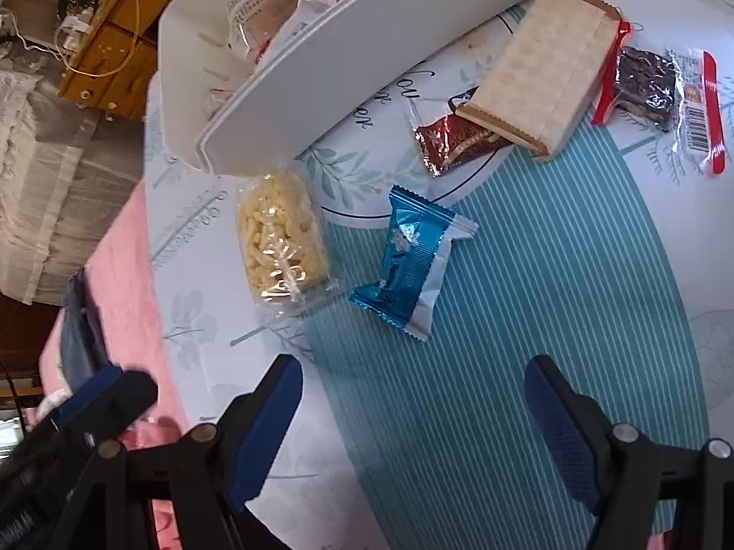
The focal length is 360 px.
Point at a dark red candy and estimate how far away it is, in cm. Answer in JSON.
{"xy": [454, 143], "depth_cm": 19.5}
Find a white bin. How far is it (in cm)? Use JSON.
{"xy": [389, 23], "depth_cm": 17.0}
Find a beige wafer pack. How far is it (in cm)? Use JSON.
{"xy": [548, 76], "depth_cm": 17.1}
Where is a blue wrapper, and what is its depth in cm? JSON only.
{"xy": [412, 264], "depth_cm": 18.7}
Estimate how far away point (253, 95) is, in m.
0.167
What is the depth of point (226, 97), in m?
0.261
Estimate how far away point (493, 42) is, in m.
0.204
